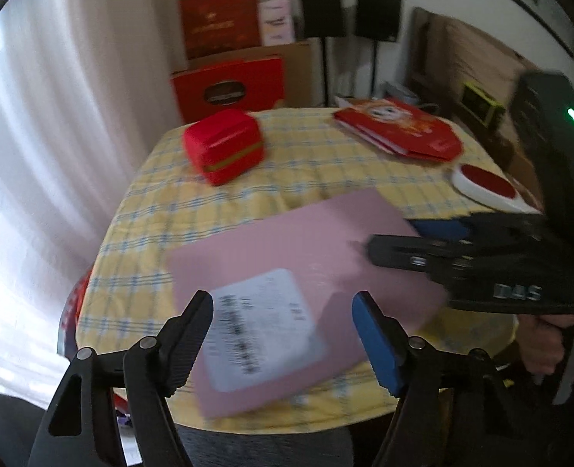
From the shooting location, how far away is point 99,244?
0.40m

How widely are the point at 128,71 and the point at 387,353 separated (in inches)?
20.82

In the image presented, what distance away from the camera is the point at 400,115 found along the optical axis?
32.0 centimetres

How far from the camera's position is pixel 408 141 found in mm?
268

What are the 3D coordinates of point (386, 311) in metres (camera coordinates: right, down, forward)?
(0.056, 0.044, 0.121)

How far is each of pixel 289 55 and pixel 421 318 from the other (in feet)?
2.33

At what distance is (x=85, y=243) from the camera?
0.36m

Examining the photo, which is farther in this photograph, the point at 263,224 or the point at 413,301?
the point at 263,224

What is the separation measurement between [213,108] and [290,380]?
2.166 feet

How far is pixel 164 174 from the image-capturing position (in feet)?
0.98

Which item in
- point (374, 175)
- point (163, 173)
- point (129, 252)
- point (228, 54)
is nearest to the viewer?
point (129, 252)

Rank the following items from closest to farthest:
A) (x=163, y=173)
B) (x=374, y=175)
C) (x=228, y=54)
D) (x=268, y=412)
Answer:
(x=268, y=412) < (x=374, y=175) < (x=163, y=173) < (x=228, y=54)

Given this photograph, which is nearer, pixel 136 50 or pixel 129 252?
pixel 129 252

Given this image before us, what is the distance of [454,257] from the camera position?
8.6 cm

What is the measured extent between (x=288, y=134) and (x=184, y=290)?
272 millimetres

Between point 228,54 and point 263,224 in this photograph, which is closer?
point 263,224

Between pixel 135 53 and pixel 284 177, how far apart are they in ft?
1.33

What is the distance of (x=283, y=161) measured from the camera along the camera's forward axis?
285 millimetres

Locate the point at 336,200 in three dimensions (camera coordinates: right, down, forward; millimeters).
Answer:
(38, -25, 181)

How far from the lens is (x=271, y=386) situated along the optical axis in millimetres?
98

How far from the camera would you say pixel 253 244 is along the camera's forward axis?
0.15m

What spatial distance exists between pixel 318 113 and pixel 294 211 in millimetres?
278

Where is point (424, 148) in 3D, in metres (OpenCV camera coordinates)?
(0.179, -0.110, 0.257)
